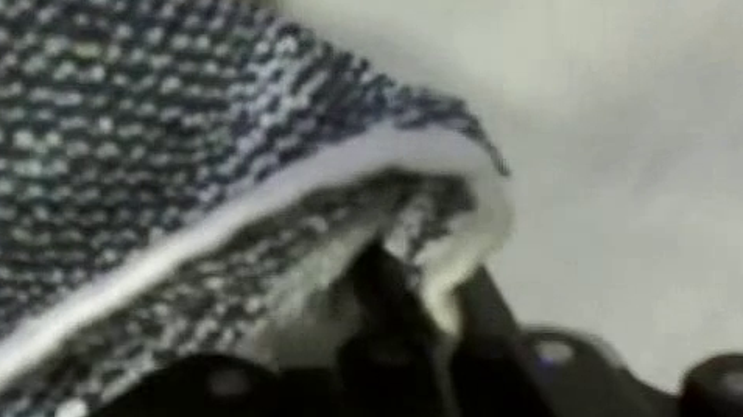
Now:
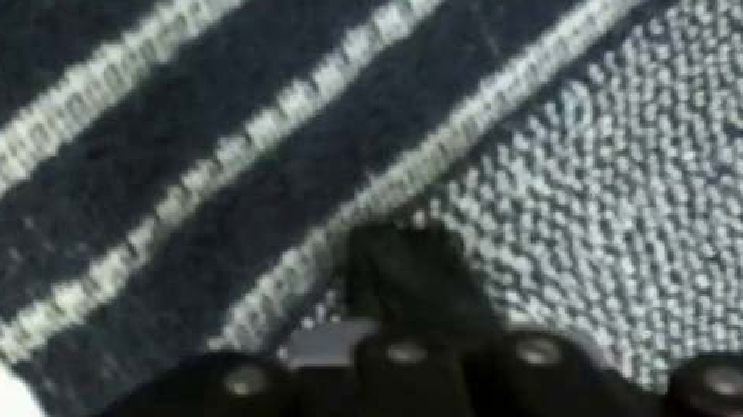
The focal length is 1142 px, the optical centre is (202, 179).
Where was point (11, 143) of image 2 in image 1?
out of view
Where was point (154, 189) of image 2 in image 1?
out of view
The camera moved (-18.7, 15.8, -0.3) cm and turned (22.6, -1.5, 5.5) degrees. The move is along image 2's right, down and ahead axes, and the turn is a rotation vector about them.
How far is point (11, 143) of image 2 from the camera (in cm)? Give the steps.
Match in image 1: out of view, so can't triangulate
Estimated depth ≈ 16.1 cm
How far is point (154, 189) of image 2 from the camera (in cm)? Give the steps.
Match in image 1: out of view, so can't triangulate
Estimated depth ≈ 16.6 cm
